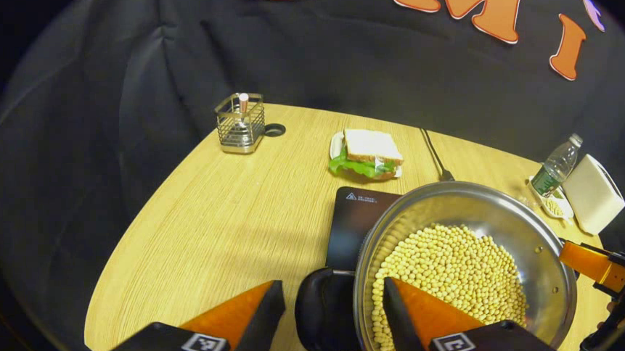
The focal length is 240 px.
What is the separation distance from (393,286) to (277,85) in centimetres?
63.8

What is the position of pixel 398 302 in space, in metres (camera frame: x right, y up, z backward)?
(0.046, -0.079, -0.103)

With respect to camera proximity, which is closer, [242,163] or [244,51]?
[242,163]

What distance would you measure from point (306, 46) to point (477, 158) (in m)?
0.577

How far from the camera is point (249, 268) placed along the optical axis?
0.274 metres

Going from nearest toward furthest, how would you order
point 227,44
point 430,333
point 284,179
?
point 430,333 < point 284,179 < point 227,44

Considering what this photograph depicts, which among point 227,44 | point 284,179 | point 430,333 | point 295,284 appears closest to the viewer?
point 430,333

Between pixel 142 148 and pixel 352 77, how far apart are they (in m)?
0.613

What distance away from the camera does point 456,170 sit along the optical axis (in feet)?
1.587

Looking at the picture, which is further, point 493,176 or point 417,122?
point 417,122

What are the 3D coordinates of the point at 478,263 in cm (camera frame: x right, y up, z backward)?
(19.8, -11.9, -20.7)

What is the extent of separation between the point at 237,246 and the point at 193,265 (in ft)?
0.234

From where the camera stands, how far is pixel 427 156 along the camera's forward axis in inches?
20.14

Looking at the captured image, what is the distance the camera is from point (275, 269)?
0.277 metres

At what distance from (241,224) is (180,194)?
0.139m

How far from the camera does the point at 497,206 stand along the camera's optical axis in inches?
8.59

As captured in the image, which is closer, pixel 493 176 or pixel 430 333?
pixel 430 333

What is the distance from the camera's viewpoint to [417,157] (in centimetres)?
50.3

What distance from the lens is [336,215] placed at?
0.999 ft

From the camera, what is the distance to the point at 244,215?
1.130 ft

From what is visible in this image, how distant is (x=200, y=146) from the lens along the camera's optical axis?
1.583ft

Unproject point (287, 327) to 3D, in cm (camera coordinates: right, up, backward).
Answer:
(-3.3, -19.6, -21.1)

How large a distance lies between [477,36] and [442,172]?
0.408 metres
